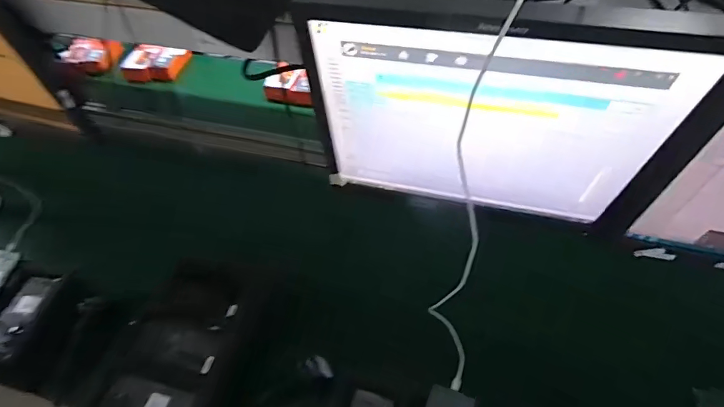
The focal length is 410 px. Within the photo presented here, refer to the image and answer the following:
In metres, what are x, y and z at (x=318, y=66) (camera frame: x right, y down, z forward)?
(-0.045, -0.142, 0.423)

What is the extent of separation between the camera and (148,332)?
2.541 feet

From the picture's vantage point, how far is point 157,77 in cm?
163.7

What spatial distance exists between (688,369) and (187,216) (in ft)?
3.645

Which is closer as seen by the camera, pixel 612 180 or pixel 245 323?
pixel 612 180

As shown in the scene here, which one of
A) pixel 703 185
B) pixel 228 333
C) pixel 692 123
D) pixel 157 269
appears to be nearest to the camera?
pixel 692 123

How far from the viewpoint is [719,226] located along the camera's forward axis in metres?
0.471

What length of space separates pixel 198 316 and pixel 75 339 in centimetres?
29.6

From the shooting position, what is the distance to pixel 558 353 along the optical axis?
722mm

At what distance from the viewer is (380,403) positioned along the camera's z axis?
0.733m

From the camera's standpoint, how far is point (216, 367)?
2.513 ft

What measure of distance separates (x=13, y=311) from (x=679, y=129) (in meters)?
1.188

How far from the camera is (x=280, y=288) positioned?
87.3 cm

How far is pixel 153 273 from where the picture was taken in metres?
0.981

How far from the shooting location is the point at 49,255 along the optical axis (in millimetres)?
946

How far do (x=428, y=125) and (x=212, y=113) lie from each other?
1.109m

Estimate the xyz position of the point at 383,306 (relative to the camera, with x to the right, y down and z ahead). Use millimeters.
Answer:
(43, 216, 866)

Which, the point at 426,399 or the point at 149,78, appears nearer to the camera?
the point at 426,399

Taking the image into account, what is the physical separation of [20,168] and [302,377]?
84.6 cm

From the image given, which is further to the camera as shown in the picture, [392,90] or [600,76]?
[392,90]

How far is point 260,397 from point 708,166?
2.524ft

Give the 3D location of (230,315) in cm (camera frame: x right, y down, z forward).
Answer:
(-26.5, 22.5, 82.2)

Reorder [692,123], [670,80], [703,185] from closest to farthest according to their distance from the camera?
[670,80]
[692,123]
[703,185]
